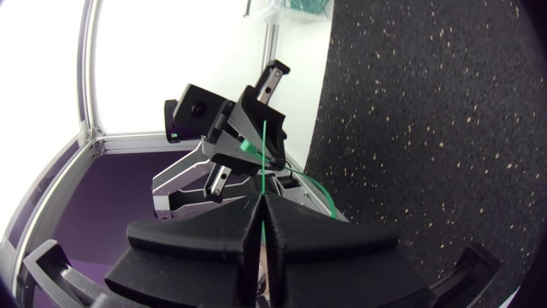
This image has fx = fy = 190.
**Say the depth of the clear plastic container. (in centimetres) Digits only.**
34.1

